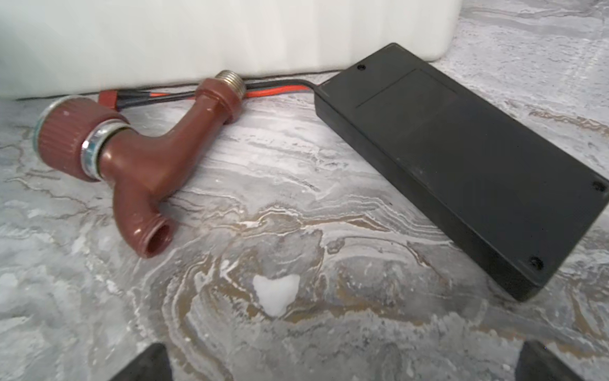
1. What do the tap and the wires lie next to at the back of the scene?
A large white object
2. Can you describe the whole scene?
Two main items rest on a shiny grey surface with swirling white and brown marble-like veins: a reddish-brown tap on the left and a flat black rectangular case on the right. Red and black wires run from the case behind the tap, and a large white object stands at the back. Dark, blurry tips show at the bottom edge, probably the gripper's fingers.
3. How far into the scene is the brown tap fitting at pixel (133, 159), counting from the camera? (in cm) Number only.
18.1
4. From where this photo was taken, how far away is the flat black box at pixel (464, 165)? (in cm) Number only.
16.4
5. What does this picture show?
A brown plastic tap and a flat black case with red and black wires lie on a grey marble-patterned surface in front of a white object.
